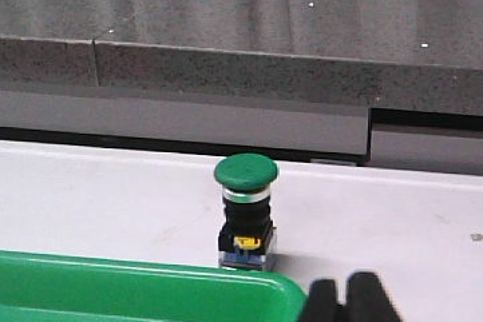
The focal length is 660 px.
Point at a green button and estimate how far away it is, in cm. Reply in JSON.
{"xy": [245, 171], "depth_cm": 39.0}
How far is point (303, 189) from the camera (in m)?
0.52
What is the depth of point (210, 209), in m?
0.49
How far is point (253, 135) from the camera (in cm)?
56.9
